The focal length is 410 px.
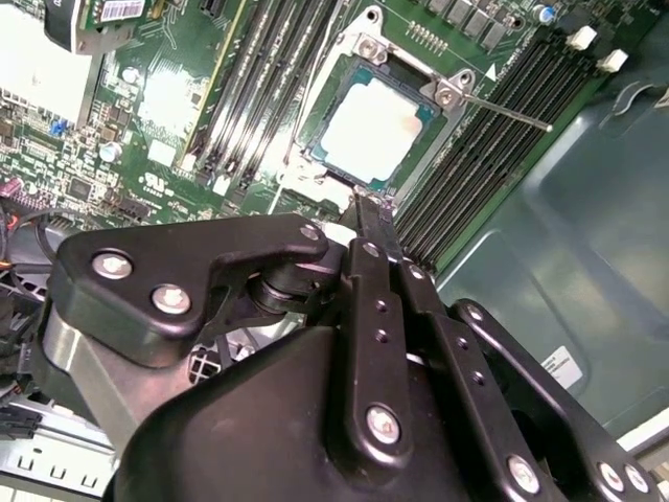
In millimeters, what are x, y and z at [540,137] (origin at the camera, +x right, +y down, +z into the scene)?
(112, -60, 222)

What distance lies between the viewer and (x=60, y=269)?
0.216ft

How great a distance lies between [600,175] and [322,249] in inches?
6.10

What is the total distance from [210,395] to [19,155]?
0.804 feet

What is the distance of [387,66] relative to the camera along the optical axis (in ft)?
0.674

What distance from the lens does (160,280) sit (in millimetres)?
72

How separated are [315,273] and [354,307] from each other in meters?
0.023

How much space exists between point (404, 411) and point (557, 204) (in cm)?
18.1

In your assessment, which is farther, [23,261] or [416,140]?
[23,261]

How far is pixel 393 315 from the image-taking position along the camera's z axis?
0.092 metres

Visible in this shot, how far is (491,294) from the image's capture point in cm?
22.2

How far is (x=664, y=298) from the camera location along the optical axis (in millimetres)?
140

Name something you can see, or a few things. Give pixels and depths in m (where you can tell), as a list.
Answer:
- cpu [369, 128]: 0.214 m
- thin locking lever [508, 114]

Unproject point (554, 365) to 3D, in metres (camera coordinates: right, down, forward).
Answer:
(0.090, 0.047, 0.166)

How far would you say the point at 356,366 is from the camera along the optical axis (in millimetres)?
71

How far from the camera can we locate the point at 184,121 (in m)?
0.221

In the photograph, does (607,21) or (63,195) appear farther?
(63,195)

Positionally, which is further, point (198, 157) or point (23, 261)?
point (23, 261)
